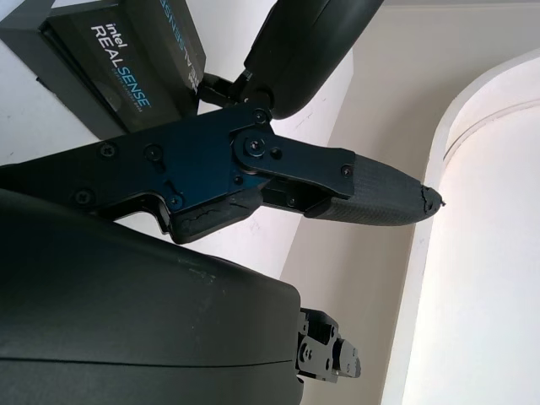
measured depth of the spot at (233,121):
8.9 cm.
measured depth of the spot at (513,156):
66.8 cm.
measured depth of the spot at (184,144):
8.3 cm.
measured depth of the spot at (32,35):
16.9 cm.
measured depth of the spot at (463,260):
61.3 cm.
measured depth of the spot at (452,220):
64.8 cm.
